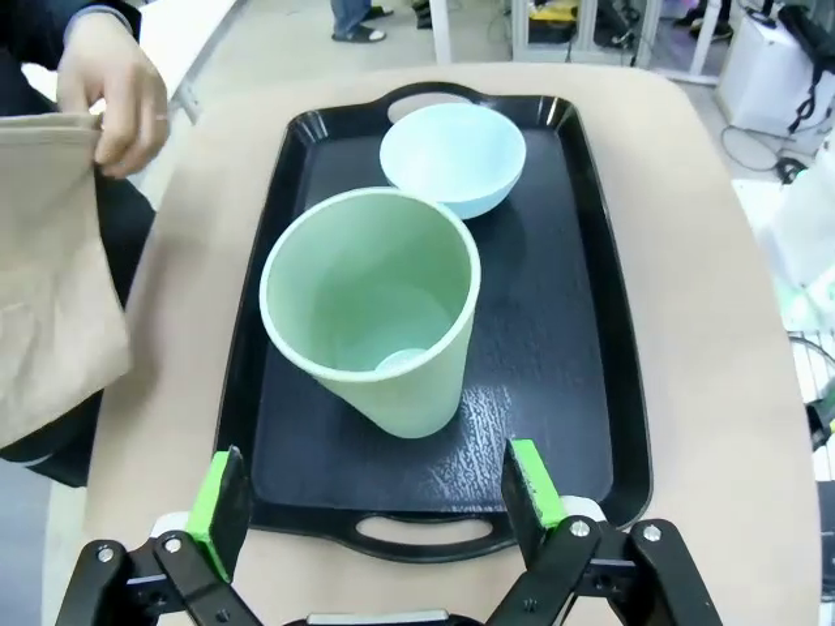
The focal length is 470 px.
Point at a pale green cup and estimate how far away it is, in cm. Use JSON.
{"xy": [372, 307], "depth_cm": 27.5}
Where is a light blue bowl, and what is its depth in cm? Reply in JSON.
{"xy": [454, 157], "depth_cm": 37.7}
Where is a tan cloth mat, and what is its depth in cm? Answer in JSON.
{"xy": [47, 261], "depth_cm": 25.3}
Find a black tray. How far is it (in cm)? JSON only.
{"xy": [555, 301], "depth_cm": 34.6}
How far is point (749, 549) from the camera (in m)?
0.245
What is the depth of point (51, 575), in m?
1.036
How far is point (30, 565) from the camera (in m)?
1.049
